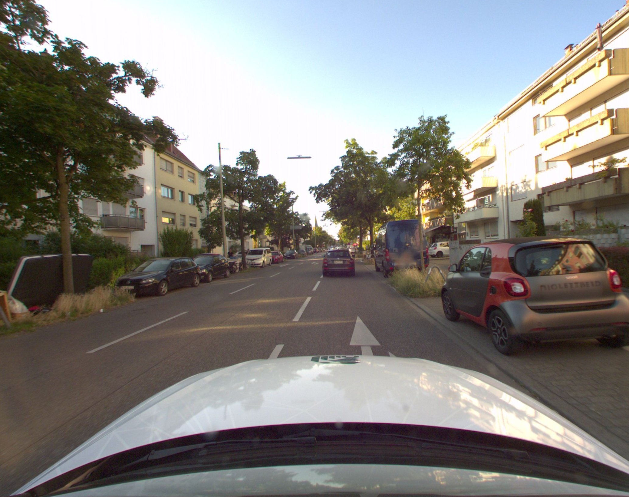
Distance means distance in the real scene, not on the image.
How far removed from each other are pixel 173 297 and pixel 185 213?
26267 mm

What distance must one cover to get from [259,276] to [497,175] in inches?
878

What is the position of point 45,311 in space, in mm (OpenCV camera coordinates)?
(-7252, 1691, 8441)

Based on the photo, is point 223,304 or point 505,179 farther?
point 505,179

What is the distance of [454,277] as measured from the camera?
5.31 meters

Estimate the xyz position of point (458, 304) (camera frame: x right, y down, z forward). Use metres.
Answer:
(2.65, 1.02, 5.25)

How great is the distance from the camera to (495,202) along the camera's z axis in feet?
84.4

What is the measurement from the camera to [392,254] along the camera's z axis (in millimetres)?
12997

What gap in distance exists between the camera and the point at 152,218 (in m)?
29.6

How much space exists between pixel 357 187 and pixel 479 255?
19.4m

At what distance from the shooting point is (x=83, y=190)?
33.4ft

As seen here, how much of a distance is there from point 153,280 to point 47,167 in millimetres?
4693

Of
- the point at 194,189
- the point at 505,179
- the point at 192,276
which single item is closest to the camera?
the point at 192,276

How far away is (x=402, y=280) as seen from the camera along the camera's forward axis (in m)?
9.32

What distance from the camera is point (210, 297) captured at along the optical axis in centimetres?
1041

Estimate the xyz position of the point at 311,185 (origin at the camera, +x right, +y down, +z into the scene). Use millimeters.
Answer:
(-234, -5643, 26845)

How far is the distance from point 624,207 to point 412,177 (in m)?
12.3

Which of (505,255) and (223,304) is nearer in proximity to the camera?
(505,255)

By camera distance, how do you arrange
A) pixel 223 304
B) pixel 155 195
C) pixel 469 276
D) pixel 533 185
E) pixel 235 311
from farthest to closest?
pixel 155 195, pixel 533 185, pixel 223 304, pixel 235 311, pixel 469 276

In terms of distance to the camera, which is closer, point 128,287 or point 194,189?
point 128,287

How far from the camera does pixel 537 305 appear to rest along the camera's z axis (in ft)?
11.8

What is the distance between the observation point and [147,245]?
28616 mm

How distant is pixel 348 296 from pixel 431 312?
116 inches
